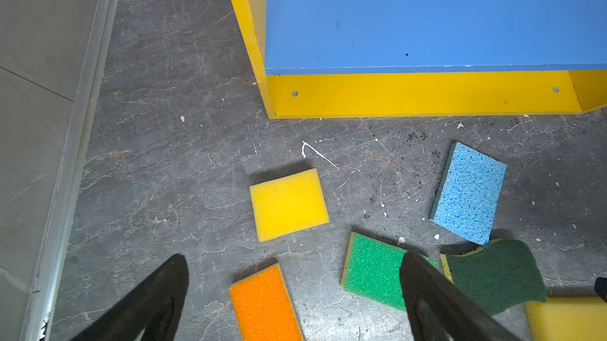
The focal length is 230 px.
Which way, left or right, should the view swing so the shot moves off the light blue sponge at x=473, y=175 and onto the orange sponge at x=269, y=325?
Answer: left
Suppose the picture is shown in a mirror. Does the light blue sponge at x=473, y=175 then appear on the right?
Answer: no
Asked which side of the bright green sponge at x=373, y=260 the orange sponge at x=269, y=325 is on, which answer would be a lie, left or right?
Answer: right
